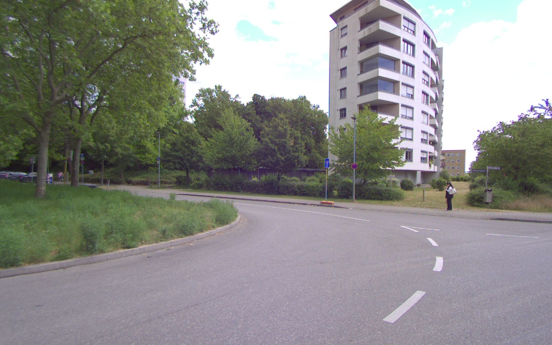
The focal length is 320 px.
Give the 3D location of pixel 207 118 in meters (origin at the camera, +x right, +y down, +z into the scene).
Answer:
(-11.76, -8.89, 54.55)

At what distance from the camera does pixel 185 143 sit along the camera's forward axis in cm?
3688

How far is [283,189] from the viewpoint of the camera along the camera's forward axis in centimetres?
2850

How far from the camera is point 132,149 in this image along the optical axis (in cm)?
4313

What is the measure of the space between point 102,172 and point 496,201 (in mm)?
45095

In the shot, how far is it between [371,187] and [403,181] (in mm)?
14843

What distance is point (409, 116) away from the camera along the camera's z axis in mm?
43965

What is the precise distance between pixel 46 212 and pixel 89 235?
186 inches

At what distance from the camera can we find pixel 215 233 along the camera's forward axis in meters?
8.83

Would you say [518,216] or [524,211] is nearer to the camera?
[518,216]

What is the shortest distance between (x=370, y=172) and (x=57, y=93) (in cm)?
2036

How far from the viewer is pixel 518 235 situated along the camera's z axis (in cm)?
1008

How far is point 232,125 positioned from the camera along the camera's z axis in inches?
1240

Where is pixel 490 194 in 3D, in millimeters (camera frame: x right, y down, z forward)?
(14301, 1439, 21280)

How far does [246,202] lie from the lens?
20.2 metres

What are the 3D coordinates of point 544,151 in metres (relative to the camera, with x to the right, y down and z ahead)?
(18.90, -1.40, 22.64)

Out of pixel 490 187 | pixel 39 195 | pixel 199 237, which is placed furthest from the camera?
pixel 490 187

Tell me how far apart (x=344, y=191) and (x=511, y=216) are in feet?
36.7

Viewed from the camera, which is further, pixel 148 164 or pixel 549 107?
pixel 148 164

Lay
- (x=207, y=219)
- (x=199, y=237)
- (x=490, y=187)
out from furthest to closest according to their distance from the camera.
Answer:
(x=490, y=187), (x=207, y=219), (x=199, y=237)

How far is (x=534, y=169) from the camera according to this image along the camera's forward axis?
2251 cm

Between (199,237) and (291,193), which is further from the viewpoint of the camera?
(291,193)

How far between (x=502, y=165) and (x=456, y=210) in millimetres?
10430
